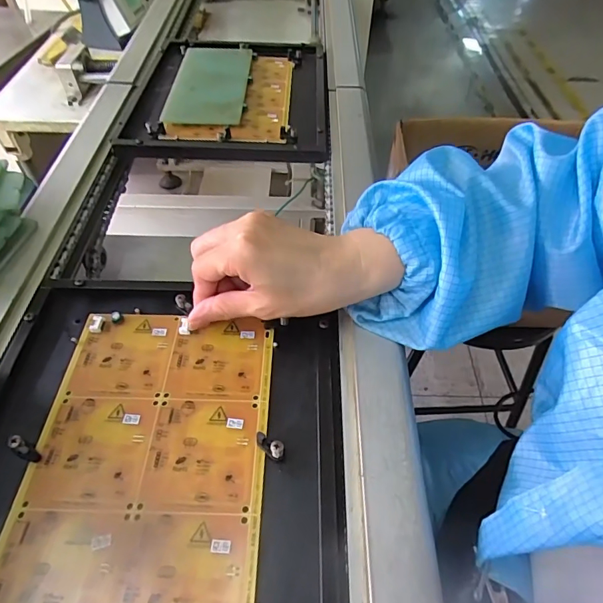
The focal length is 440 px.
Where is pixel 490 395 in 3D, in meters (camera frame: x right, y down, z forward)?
(0.479, 0.238, 1.120)

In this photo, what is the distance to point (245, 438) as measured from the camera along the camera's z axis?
28.1 centimetres

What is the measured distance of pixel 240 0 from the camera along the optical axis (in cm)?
105.8

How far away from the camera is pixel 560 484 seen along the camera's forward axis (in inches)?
8.90

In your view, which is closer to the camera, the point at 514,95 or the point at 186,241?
the point at 186,241

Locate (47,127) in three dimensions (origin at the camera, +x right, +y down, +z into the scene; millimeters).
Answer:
(-410, -281, 713)

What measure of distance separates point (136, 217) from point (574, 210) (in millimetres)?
757

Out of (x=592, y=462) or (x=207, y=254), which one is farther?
(x=207, y=254)

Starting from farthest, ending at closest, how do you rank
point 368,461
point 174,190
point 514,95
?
point 514,95 → point 174,190 → point 368,461

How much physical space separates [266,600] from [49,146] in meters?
0.820

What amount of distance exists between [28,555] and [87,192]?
32.8cm

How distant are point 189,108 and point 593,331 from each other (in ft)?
1.524

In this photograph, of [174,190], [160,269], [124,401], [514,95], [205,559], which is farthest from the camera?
[514,95]

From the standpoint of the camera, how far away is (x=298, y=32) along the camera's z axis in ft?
3.367

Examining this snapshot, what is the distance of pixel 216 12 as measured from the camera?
1.013m

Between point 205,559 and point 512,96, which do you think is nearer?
point 205,559

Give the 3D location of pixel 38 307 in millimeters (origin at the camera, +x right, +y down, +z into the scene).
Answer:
(-201, 5, 338)

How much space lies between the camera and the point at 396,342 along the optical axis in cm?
32.0

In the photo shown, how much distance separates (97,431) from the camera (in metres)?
0.283

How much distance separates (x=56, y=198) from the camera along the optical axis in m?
0.414

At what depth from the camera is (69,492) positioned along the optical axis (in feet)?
0.852

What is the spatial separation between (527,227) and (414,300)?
0.089 m

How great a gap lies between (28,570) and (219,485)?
0.350 feet
